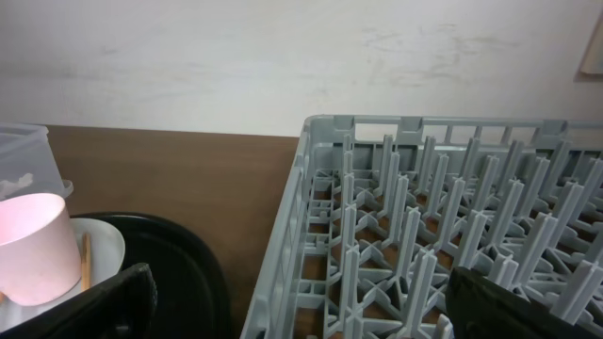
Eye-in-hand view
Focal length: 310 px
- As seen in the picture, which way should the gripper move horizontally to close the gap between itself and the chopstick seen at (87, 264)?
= left
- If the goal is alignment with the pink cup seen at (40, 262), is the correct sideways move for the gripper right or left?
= left
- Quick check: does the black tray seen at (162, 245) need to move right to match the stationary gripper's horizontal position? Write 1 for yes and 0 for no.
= 1
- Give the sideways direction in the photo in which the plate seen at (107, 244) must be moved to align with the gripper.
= right
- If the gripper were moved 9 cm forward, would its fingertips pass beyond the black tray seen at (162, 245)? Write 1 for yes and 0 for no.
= 0
